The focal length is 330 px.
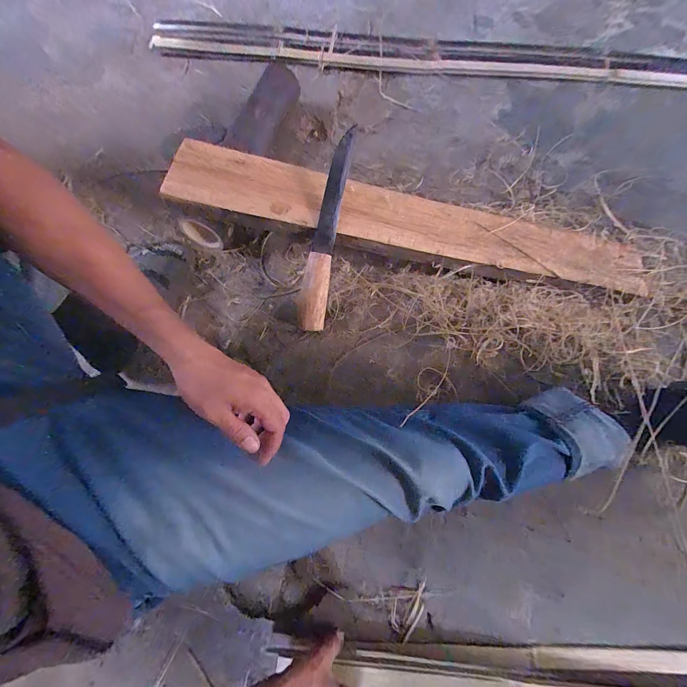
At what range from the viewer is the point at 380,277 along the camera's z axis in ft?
1.947

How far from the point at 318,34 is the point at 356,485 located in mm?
999

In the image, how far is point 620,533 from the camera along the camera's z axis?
47.9 centimetres

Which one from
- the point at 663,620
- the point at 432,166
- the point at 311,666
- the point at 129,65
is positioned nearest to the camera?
the point at 311,666

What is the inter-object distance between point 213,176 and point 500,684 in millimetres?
819

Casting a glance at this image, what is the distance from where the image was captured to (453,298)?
565 mm

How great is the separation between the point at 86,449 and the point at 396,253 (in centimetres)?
48.9

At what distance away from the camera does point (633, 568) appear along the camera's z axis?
1.526 feet

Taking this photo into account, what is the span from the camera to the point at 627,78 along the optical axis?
748 mm

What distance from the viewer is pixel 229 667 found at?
1.354 feet

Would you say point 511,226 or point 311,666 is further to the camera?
point 511,226

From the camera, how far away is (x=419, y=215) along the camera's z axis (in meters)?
0.558

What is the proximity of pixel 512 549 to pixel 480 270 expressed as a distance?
43.1 centimetres

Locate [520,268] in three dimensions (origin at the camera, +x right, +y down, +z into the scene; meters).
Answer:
(0.298, -0.127, 0.547)

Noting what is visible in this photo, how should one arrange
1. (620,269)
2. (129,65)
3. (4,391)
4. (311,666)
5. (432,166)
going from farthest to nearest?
(129,65) > (432,166) > (620,269) > (311,666) > (4,391)

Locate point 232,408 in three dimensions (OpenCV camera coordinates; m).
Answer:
(-0.105, 0.062, 0.309)

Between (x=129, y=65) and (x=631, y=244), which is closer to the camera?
(x=631, y=244)

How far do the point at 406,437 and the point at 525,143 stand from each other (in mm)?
691

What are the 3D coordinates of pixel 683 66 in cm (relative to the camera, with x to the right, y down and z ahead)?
(79.5, -64.7, 75.9)

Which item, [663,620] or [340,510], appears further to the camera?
[663,620]

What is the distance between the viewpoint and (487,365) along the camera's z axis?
1.807 ft

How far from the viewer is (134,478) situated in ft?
0.987

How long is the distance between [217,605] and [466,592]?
0.341 metres
